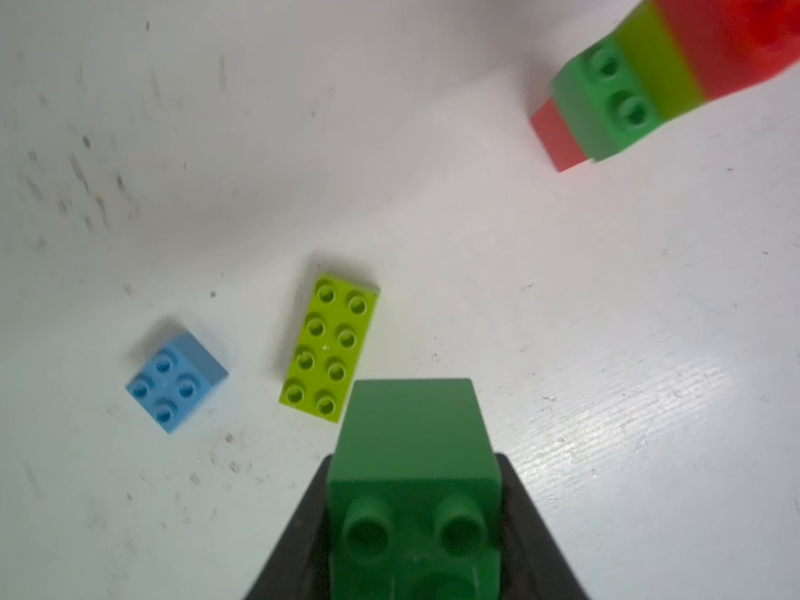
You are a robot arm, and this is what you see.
in this photo, which way does the blue brick at [176, 382] have to slide to end up at the dark green brick at [413, 439]: right or left?
right
From the camera's view, to reach the lime brick at [329, 346], which way must the blue brick at [176, 382] travel horizontally?
right
Against the dark green brick at [413, 439], is the lime brick at [329, 346] farther from or nearer to the camera? Reply farther or closer.
farther
Taking the blue brick at [176, 382] as the reference, is the dark green brick at [413, 439] farther or closer from the camera's point of view?
closer
Is the lime brick at [329, 346] narrow enough for a parallel gripper with a 4.4 centimeters stroke?
yes
